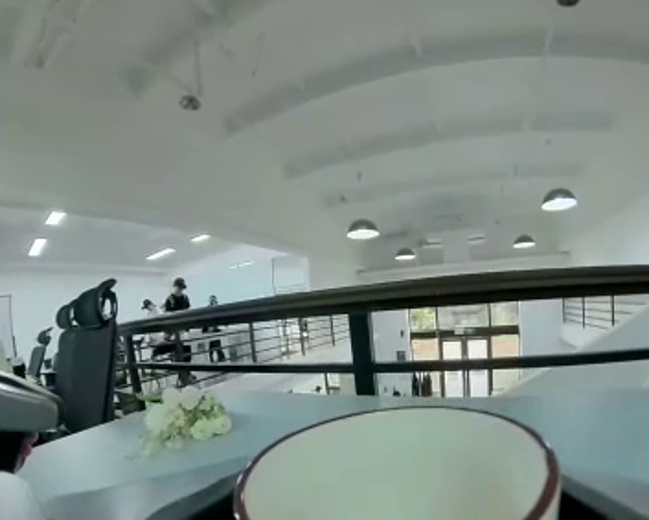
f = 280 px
Input: Does the spot at 420,125 lie beyond 2 m of the camera?
Output: Yep.
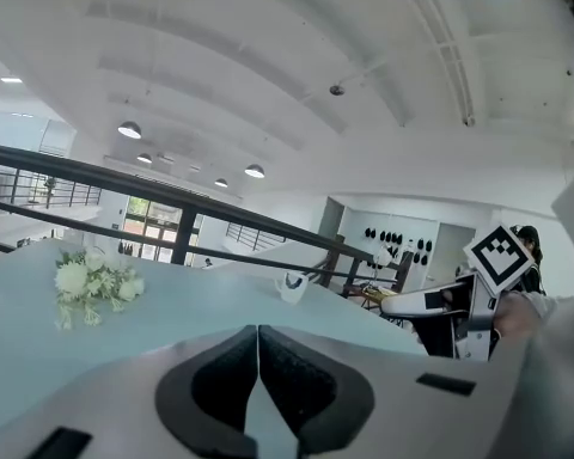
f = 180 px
Input: Does the spot at 261,154 lie beyond 10 m of the camera?
Output: Nope.
